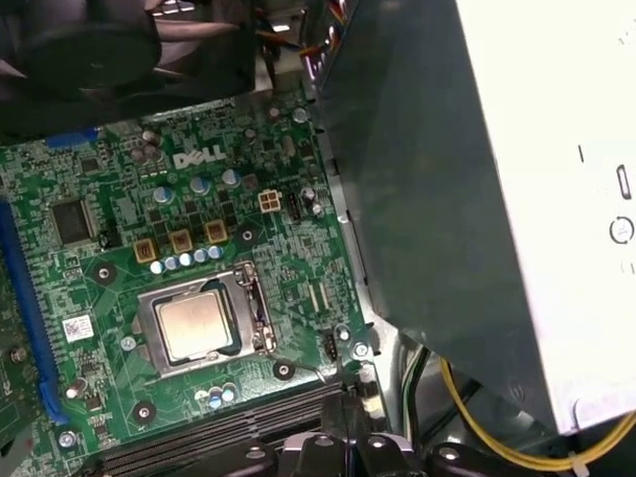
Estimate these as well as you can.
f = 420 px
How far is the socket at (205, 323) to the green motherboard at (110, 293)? approx. 5.1 cm
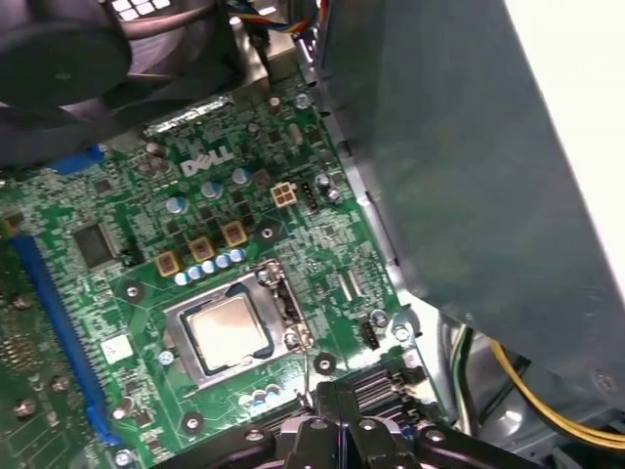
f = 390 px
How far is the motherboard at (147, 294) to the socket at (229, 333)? approx. 4.7 cm
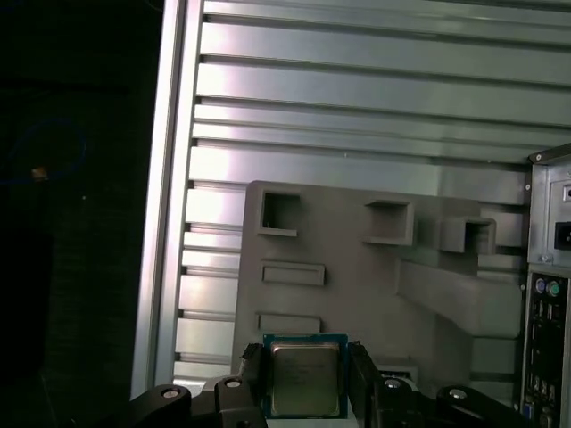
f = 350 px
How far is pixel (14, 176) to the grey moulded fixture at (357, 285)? approx. 132.6 cm
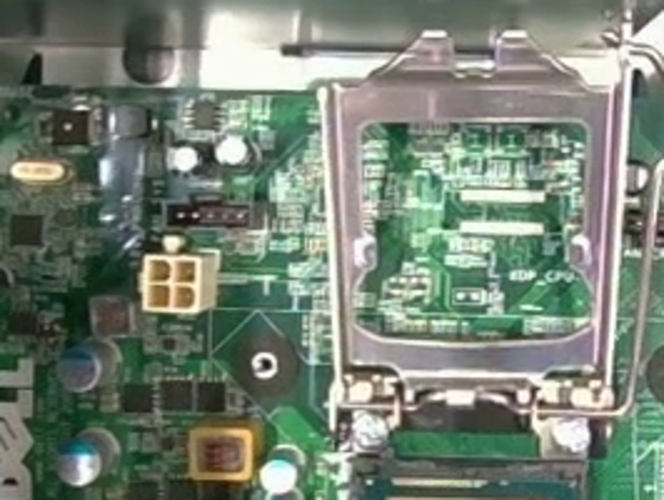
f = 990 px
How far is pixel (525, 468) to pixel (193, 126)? approx. 8.6 cm
